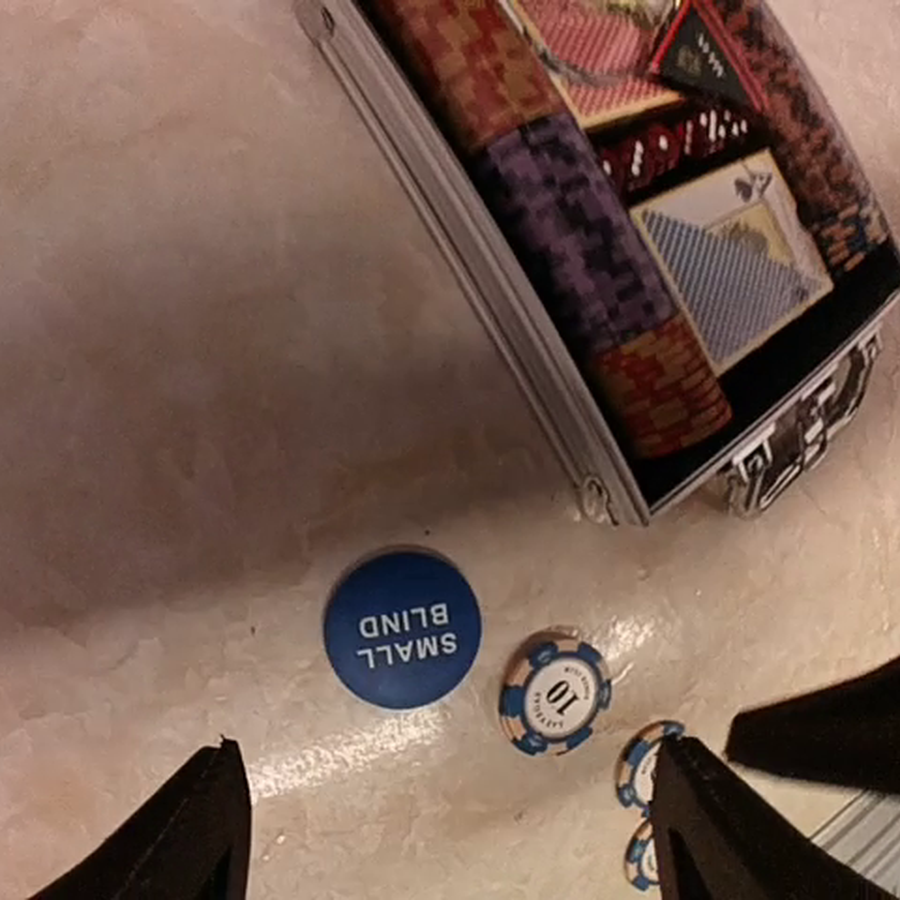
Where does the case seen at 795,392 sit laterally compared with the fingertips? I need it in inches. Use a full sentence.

The side offset from the fingertips to the case seen at 795,392 works out to 5.0 inches to the right.

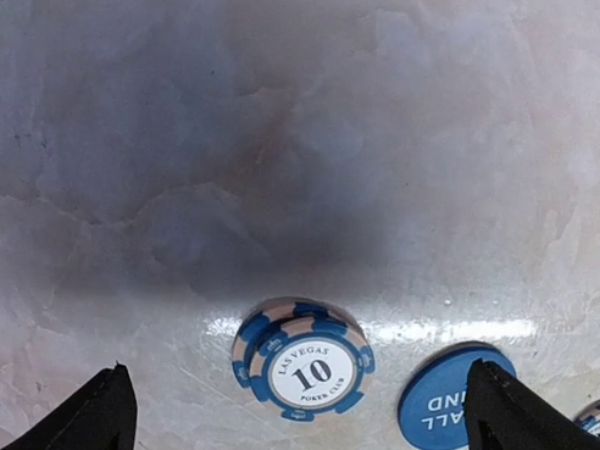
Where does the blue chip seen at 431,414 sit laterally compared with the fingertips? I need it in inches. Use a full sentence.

The side offset from the fingertips to the blue chip seen at 431,414 works out to 1.9 inches to the right.

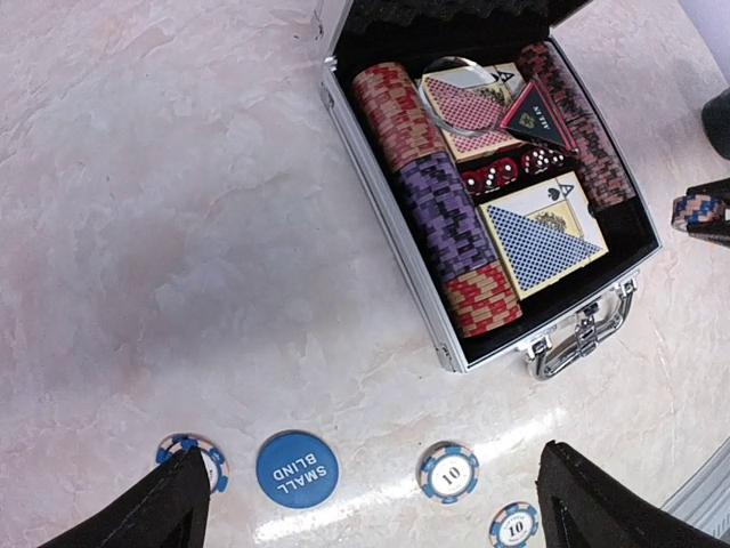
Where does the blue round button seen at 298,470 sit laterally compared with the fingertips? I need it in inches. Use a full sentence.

The side offset from the fingertips to the blue round button seen at 298,470 works out to 1.6 inches to the left.

